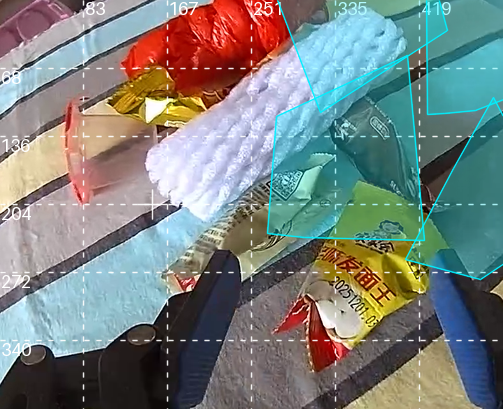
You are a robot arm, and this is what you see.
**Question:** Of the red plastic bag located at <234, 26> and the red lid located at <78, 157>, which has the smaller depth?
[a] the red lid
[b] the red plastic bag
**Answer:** [a] the red lid

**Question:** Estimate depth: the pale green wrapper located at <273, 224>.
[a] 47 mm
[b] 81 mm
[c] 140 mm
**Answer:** [c] 140 mm

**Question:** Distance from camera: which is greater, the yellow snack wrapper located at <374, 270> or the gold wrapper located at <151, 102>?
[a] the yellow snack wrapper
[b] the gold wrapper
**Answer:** [b] the gold wrapper

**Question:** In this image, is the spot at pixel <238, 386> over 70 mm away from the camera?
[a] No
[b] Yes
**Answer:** [b] Yes

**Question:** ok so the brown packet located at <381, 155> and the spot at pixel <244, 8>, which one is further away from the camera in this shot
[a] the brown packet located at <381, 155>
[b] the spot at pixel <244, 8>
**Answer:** [b] the spot at pixel <244, 8>

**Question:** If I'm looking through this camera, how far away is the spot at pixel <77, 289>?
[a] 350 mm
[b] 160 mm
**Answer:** [b] 160 mm

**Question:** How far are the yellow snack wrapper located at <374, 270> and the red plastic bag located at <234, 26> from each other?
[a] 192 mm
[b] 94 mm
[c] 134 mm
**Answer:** [c] 134 mm

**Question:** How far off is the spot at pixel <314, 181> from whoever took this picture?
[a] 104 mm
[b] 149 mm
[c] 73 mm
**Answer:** [b] 149 mm

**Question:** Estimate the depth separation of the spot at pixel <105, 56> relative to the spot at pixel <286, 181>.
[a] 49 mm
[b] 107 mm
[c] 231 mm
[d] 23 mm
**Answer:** [b] 107 mm

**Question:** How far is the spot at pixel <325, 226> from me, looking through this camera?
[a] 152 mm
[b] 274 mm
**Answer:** [a] 152 mm

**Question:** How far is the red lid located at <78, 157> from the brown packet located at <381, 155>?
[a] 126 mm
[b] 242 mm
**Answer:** [a] 126 mm

